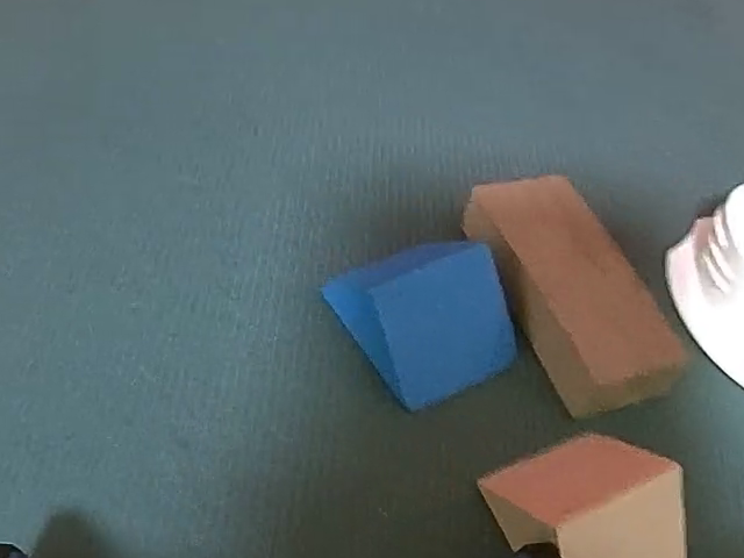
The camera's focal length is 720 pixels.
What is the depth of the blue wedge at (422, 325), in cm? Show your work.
Actual size ≈ 3.2 cm
Opposite edges: (360, 349), (505, 295)
Size in the image = √((505 - 360)² + (349 - 295)²) = 155 px
Distance from the camera = focal length · actual size / size in the image = 720 · 3.2 / 155 = 14.9 cm
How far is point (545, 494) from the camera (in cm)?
11.7
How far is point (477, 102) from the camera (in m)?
0.21
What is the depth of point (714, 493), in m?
0.13
